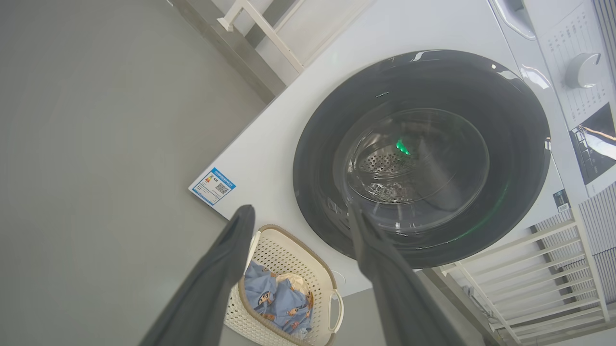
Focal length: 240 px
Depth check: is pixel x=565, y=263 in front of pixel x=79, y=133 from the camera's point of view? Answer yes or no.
no

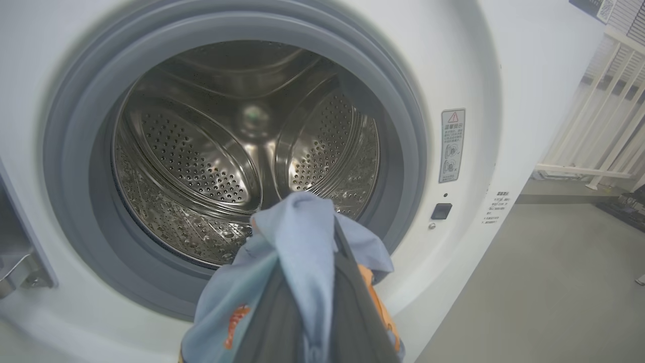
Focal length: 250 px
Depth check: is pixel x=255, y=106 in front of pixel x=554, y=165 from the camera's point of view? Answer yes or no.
yes

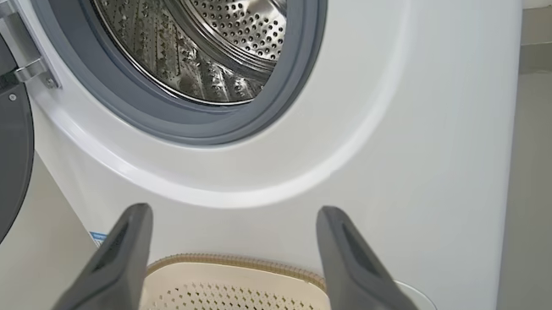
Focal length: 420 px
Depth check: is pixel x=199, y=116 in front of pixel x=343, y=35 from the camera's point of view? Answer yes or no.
no

